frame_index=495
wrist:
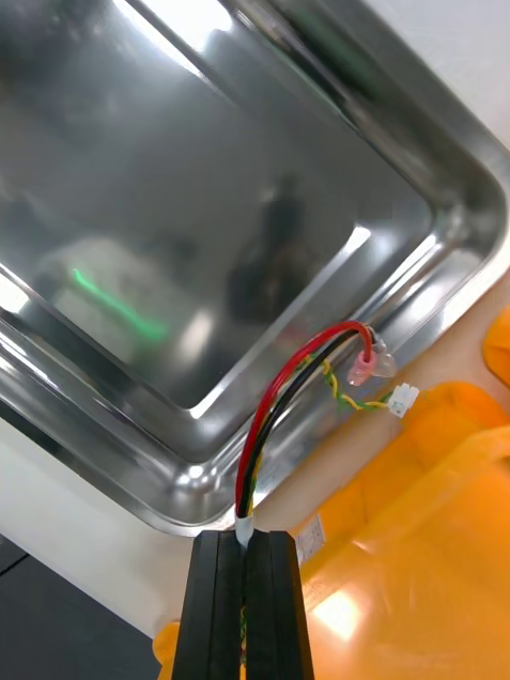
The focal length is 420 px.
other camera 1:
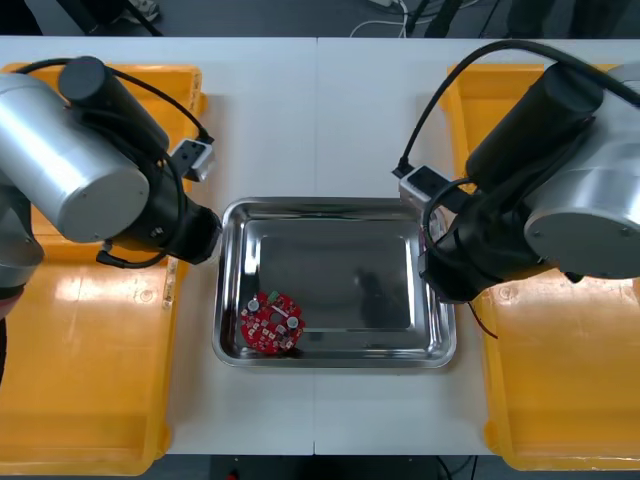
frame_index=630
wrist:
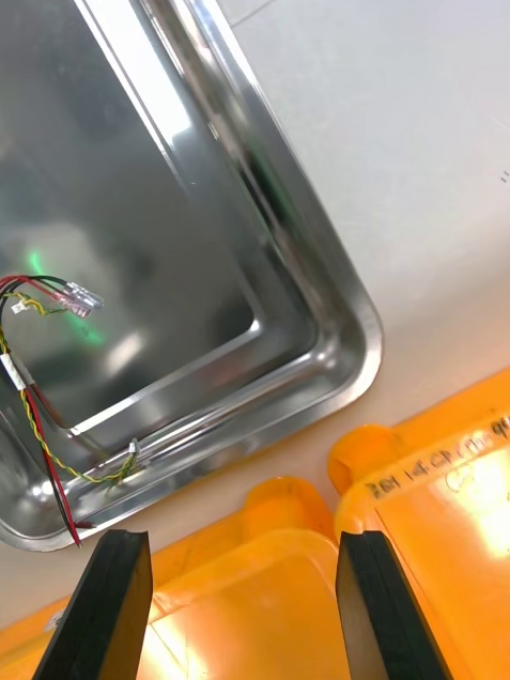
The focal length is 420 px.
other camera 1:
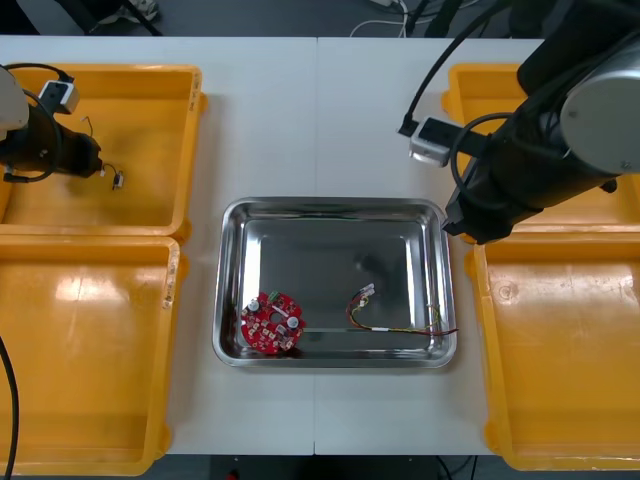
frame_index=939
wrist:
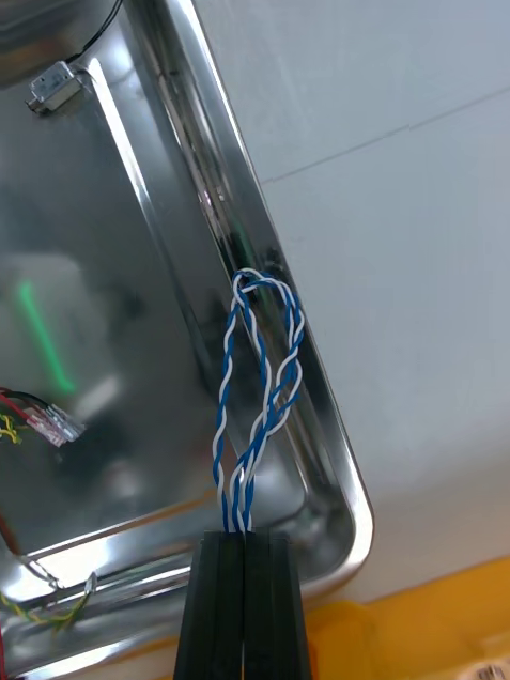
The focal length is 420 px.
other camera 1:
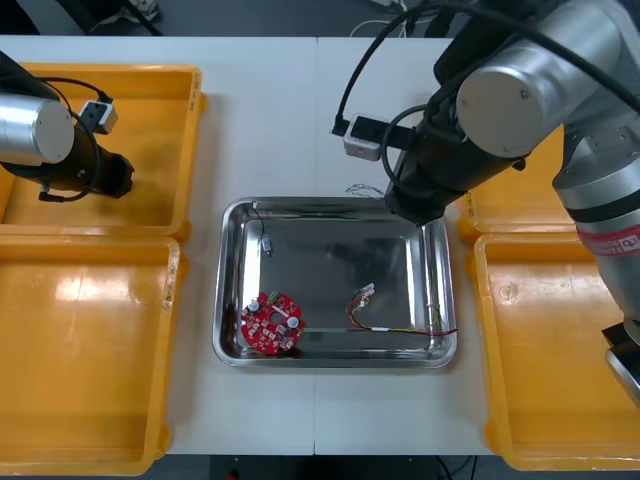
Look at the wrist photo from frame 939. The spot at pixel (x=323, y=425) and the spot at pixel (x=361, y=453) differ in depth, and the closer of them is the spot at pixel (x=323, y=425).
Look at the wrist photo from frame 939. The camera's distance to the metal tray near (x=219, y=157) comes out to 7.5 inches.
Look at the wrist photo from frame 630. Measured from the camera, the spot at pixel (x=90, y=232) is 9.4 inches away.
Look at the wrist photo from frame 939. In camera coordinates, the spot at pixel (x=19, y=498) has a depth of 9.2 inches.
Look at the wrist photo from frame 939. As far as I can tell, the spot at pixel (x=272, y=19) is 8.0 inches from the camera.
